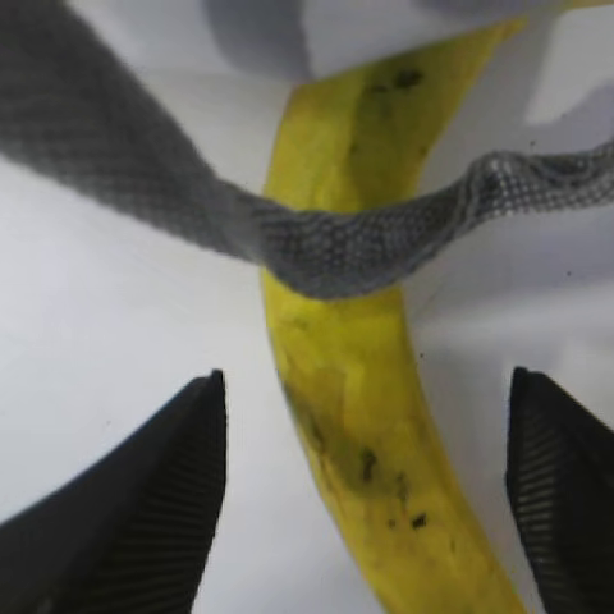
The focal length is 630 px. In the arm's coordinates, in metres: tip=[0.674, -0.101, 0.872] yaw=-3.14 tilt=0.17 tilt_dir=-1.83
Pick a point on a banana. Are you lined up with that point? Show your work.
Banana: pixel (330, 140)
Spot straight below the gripper: (358, 362)
Gap right in the image ≈ -0.006 m
Gap up in the image ≈ 0.050 m
Image right, in the arm's axes = (cos(yaw), sin(yaw)) = (cos(-3.14), sin(-3.14)) = (-1.000, -0.002)
Image up, in the arm's axes = (-sin(yaw), cos(yaw)) = (0.002, -1.000)
Move = gap right × image right + gap up × image up = -0.006 × (-1.000, -0.002) + 0.050 × (0.002, -1.000) = (0.006, -0.050) m
Target = tip + move = (0.674, -0.101) + (0.006, -0.050) = (0.680, -0.151) m
Distance to move = √(0.006² + (-0.050)²) = 0.050 m
Lined up (within 0.02 m)? 0.050 ≥ 0.02, so no
